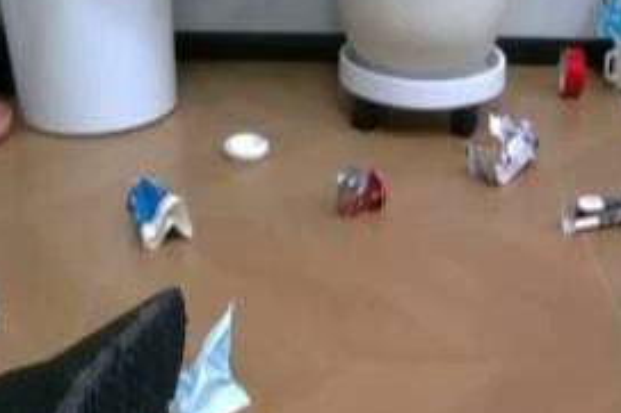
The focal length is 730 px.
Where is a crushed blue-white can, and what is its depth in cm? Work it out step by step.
Location: (158, 215)
Edges: (143, 176), (168, 235)
Size in pixels = √((168 − 143)² + (235 − 176)²) = 64 px
Real size ≈ 10.3 cm
Depth = focal length × real size / size in pixels = 730 × 10.3 / 64 = 117.5 cm
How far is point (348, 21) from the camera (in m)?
1.62
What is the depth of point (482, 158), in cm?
147.0
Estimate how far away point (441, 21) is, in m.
1.53
